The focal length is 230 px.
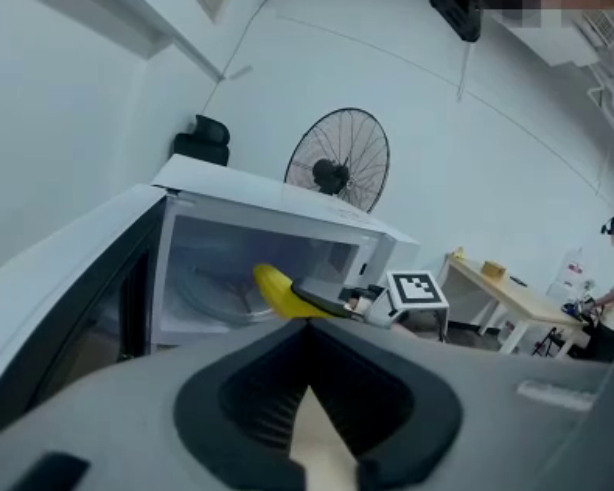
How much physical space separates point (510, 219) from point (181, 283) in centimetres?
270.8

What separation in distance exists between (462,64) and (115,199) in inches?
95.13

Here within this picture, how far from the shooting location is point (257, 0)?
1.138 meters

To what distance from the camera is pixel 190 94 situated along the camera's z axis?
113.2cm

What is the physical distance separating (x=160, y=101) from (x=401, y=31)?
1844 millimetres

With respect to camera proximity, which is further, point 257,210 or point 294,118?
point 294,118

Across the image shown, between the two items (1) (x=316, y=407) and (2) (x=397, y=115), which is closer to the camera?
(1) (x=316, y=407)

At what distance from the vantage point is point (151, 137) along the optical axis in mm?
1028

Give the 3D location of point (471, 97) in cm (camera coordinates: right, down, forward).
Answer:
(142.6, -120.4, 149.9)

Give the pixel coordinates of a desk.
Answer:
(507,283)

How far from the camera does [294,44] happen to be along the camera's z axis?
1360mm

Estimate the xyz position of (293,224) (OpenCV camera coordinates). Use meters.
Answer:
(-0.018, -0.028, 0.309)

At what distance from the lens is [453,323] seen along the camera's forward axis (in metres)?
2.314

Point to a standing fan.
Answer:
(339,159)

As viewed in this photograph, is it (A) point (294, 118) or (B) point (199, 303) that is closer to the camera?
(B) point (199, 303)

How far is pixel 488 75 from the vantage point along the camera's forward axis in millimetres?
1417

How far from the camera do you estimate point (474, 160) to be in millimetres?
1696

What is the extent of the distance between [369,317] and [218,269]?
13.74 inches

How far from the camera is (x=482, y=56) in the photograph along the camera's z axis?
53.29 inches
